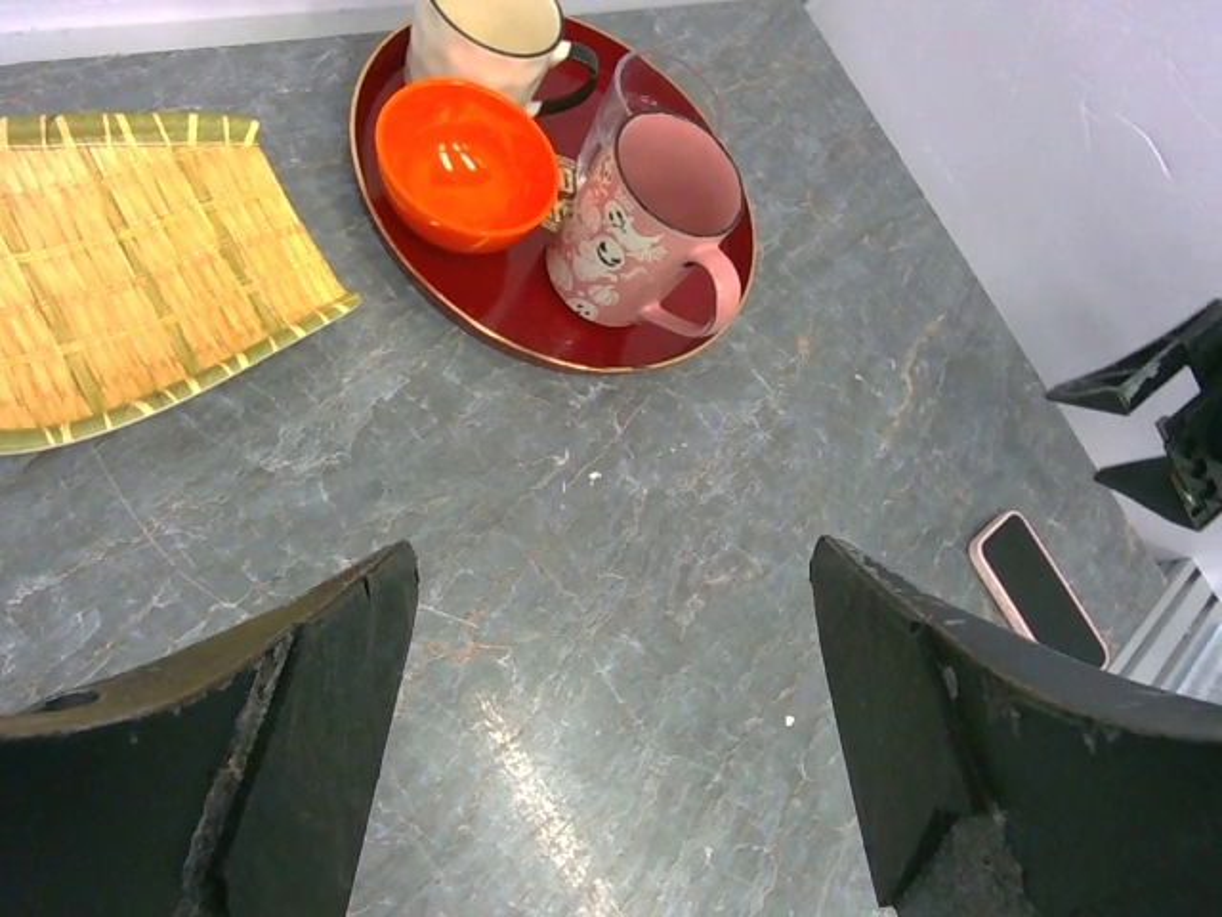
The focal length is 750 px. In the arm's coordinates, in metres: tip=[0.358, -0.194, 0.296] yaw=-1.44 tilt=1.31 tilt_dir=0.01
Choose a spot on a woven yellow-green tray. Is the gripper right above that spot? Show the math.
Woven yellow-green tray: at (163, 266)
Where the gripper would land: (398, 695)
Error right in the picture ≈ -0.151 m
Error up in the picture ≈ 0.210 m
Picture right, in the arm's axes = (cos(yaw), sin(yaw)) = (cos(-1.44), sin(-1.44)) = (0.130, -0.991)
Picture up, in the arm's axes = (-sin(yaw), cos(yaw)) = (0.991, 0.130)
Move = error right × picture right + error up × picture up = -0.151 × (0.130, -0.991) + 0.210 × (0.991, 0.130) = (0.188, 0.177) m
Goal = tip + move = (0.358, -0.194) + (0.188, 0.177) = (0.546, -0.017) m
Distance to move = √(0.188² + 0.177²) = 0.258 m
Lined up (within 0.02 m)? 0.258 ≥ 0.02, so no
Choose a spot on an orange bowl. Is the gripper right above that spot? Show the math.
Orange bowl: at (468, 170)
Where the gripper would land: (398, 695)
Error right in the picture ≈ 0.001 m
Error up in the picture ≈ 0.315 m
Picture right, in the arm's axes = (cos(yaw), sin(yaw)) = (cos(-1.44), sin(-1.44)) = (0.130, -0.991)
Picture up, in the arm's axes = (-sin(yaw), cos(yaw)) = (0.991, 0.130)
Move = error right × picture right + error up × picture up = 0.001 × (0.130, -0.991) + 0.315 × (0.991, 0.130) = (0.312, 0.040) m
Goal = tip + move = (0.358, -0.194) + (0.312, 0.040) = (0.670, -0.154) m
Distance to move = √(0.312² + 0.040²) = 0.315 m
Lined up (within 0.02 m)? 0.315 ≥ 0.02, so no
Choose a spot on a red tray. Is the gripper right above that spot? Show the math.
Red tray: at (499, 295)
Where the gripper would land: (398, 695)
Error right in the picture ≈ 0.034 m
Error up in the picture ≈ 0.250 m
Picture right, in the arm's axes = (cos(yaw), sin(yaw)) = (cos(-1.44), sin(-1.44)) = (0.130, -0.991)
Picture up, in the arm's axes = (-sin(yaw), cos(yaw)) = (0.991, 0.130)
Move = error right × picture right + error up × picture up = 0.034 × (0.130, -0.991) + 0.250 × (0.991, 0.130) = (0.252, -0.001) m
Goal = tip + move = (0.358, -0.194) + (0.252, -0.001) = (0.610, -0.195) m
Distance to move = √(0.252² + (-0.001)²) = 0.252 m
Lined up (within 0.02 m)? 0.252 ≥ 0.02, so no
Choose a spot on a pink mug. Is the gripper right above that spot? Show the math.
Pink mug: at (659, 199)
Where the gripper would land: (398, 695)
Error right in the picture ≈ 0.095 m
Error up in the picture ≈ 0.258 m
Picture right, in the arm's axes = (cos(yaw), sin(yaw)) = (cos(-1.44), sin(-1.44)) = (0.130, -0.991)
Picture up, in the arm's axes = (-sin(yaw), cos(yaw)) = (0.991, 0.130)
Move = error right × picture right + error up × picture up = 0.095 × (0.130, -0.991) + 0.258 × (0.991, 0.130) = (0.268, -0.061) m
Goal = tip + move = (0.358, -0.194) + (0.268, -0.061) = (0.626, -0.255) m
Distance to move = √(0.268² + (-0.061)²) = 0.275 m
Lined up (within 0.02 m)? 0.275 ≥ 0.02, so no
